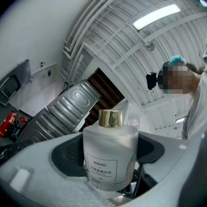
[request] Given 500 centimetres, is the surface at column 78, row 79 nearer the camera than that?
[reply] Yes.
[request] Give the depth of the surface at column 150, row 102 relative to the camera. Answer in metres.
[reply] About 1.757 metres.
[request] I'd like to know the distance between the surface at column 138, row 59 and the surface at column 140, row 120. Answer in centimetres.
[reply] About 201.1 centimetres.
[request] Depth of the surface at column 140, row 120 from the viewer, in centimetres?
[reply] About 197.6 centimetres.
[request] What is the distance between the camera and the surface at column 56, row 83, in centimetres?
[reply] About 269.4 centimetres.
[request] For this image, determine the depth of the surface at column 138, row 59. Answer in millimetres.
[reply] About 1183 millimetres.
